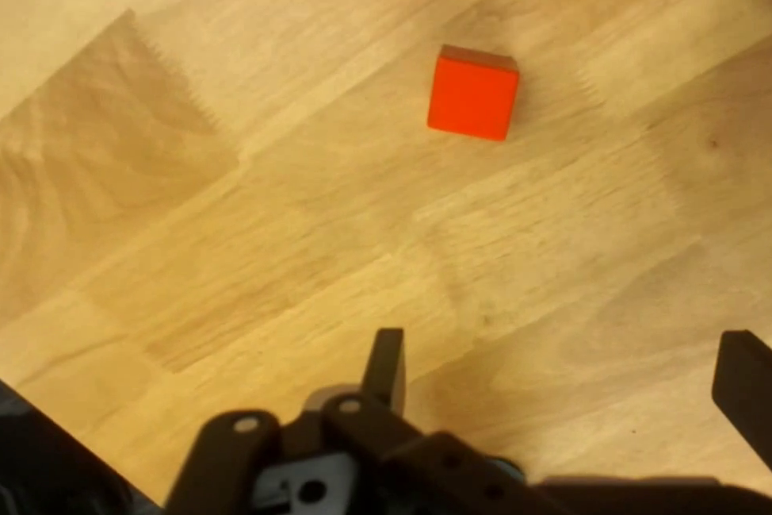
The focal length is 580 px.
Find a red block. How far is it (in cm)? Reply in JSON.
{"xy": [473, 98], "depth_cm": 23.3}
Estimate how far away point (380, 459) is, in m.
0.096
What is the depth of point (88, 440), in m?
0.393
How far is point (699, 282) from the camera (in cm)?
30.7
